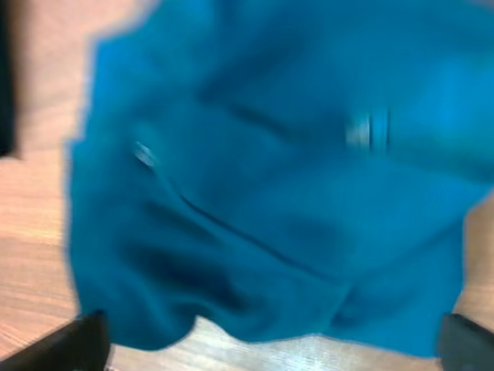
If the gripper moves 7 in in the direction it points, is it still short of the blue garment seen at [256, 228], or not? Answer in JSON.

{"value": false}

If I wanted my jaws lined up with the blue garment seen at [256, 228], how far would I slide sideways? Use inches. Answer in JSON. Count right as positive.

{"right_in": -0.7}

